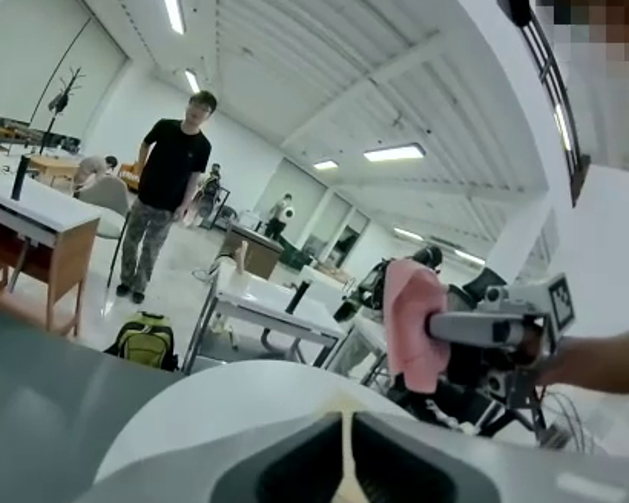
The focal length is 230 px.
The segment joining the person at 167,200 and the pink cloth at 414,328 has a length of 198 centimetres.
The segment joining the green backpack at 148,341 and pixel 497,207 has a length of 415 centimetres.
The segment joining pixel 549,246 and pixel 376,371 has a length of 283 centimetres.
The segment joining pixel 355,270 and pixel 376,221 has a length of 131 centimetres.
